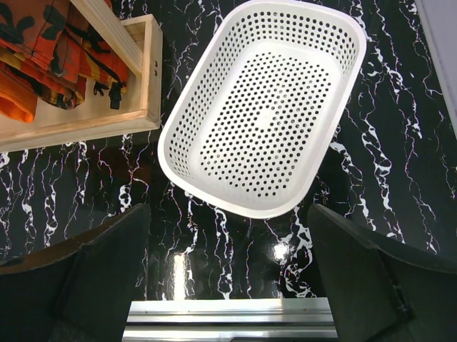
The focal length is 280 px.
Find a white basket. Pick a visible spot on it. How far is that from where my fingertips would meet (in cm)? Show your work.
Where the fingertips would meet: pixel (228, 210), depth ≈ 14.9 cm
White basket: pixel (250, 128), depth ≈ 50.2 cm
Forward = object depth - fingertip depth = 50.2 - 14.9 = 35.3 cm
Right of the fingertips ≈ 3.6 cm
Down from the fingertips ≈ -10.1 cm
Total distance = √(forward² + right² + down²) = √(35.3² + 3.6² + (-10.1)²) = 36.9 cm
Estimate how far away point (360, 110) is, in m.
0.48
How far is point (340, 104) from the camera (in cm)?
39.3
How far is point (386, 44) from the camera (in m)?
0.50
